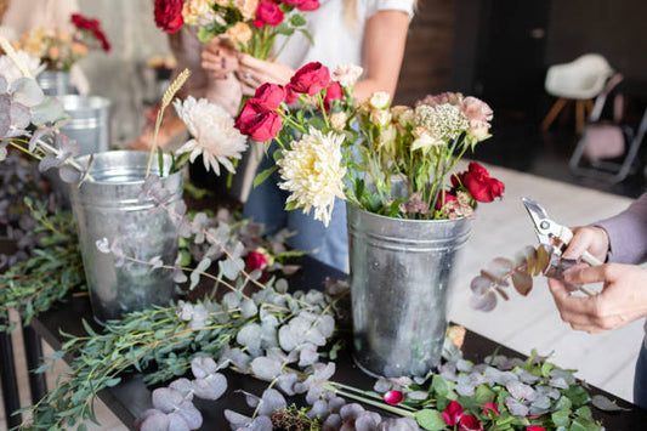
- Tell me how long the galvanized metal bucket near [129, 233] is, end to end. (in feet)
- 0.9 feet
- Estimate the distance that separates the bouquet of flowers near [369, 146] and the metal flower bucket near [401, 289]. (in feet)
- 0.8 feet
- Estimate the physical length of the metal flower bucket near [401, 289] from the picture. (in feet)
- 0.8 feet
- Is the galvanized metal bucket near [129, 233]'s width bigger than 0.3 feet?
- Yes
